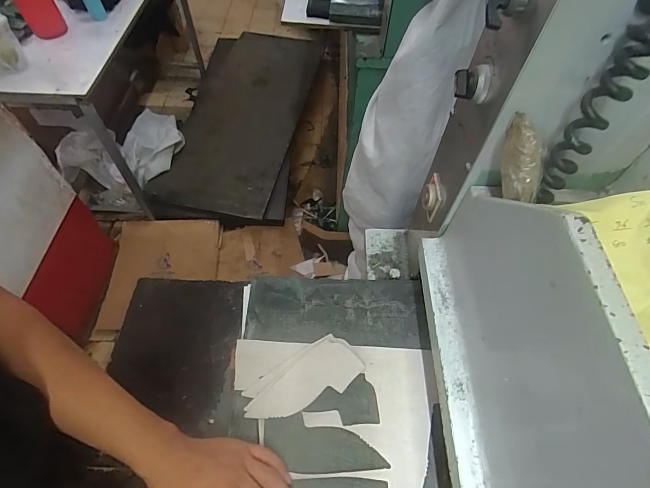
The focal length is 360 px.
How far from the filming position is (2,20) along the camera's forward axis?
1272 millimetres

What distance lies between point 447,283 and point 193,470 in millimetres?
337

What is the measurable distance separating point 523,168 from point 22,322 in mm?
489

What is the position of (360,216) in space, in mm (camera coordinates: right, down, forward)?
(110, -86, 1123)

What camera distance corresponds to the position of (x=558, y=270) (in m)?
0.45

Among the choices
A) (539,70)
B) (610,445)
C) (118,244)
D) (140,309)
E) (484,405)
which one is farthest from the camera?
(118,244)

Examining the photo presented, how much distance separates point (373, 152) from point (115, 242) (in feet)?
4.60

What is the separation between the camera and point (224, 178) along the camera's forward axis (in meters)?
1.95

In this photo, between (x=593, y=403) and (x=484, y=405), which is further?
(x=484, y=405)

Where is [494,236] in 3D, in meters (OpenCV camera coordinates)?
(0.227, -0.010, 0.481)

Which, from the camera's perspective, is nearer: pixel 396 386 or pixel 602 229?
pixel 602 229

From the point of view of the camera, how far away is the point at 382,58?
0.98 metres

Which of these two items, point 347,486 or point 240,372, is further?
point 240,372

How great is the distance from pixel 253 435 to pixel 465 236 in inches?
14.64

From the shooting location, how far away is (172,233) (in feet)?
5.94

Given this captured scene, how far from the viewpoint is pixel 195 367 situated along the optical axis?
0.49 metres

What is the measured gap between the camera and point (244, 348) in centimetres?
47.8

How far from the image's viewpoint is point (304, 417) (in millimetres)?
435

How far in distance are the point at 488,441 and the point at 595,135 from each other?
1.208 feet

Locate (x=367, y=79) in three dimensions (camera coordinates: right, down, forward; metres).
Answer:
(0.127, -0.487, 1.063)

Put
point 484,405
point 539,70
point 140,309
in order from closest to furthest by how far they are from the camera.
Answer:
point 539,70, point 484,405, point 140,309

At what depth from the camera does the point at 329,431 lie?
0.43 m

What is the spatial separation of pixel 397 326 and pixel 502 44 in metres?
0.35
